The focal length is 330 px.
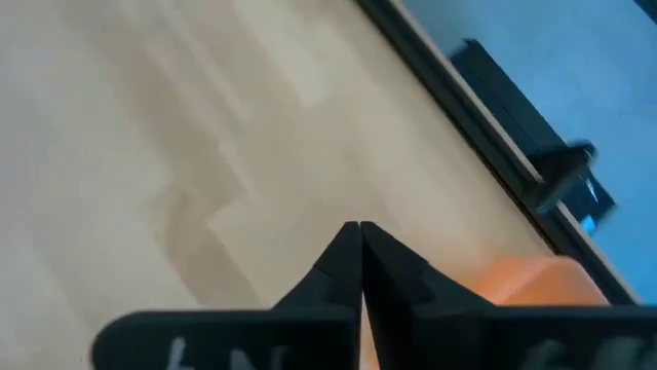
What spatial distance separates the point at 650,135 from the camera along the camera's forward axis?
1.174 metres

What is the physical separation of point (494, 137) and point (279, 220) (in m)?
0.212

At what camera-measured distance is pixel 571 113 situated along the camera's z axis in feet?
3.860

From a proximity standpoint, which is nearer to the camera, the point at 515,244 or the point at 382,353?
the point at 382,353

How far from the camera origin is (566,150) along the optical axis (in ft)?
0.976

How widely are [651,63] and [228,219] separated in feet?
5.333

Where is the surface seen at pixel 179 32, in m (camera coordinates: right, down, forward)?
(-0.146, -0.150, 0.326)

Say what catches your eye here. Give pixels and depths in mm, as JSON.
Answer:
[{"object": "orange tray", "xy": [539, 280], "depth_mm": 241}]

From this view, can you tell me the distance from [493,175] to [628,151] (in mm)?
1260

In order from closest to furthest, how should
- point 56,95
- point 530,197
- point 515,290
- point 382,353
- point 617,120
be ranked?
point 382,353 → point 515,290 → point 530,197 → point 56,95 → point 617,120

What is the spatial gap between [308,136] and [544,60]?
125.9cm

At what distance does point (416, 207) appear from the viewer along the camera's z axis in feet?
1.028

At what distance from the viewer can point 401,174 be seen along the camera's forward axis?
31.6cm

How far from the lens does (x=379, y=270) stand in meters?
0.077

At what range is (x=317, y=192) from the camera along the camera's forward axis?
0.313 m

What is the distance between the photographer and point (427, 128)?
12.59 inches

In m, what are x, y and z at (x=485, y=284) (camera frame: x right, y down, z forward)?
(0.142, 0.090, 0.295)

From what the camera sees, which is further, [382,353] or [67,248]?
[67,248]
